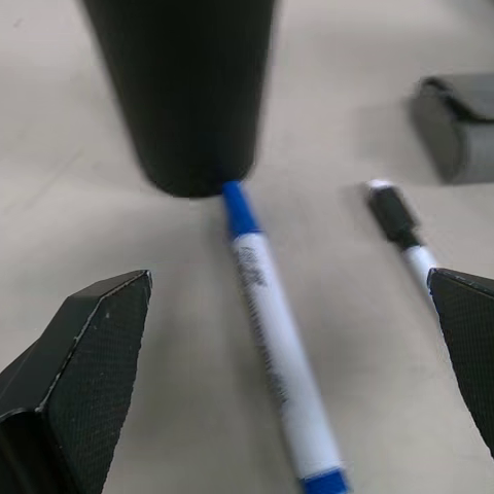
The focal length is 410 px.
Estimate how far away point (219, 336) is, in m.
0.149
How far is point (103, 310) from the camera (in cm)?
7.4
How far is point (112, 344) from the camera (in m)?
0.077
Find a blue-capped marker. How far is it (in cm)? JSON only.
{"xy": [313, 450], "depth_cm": 12.0}
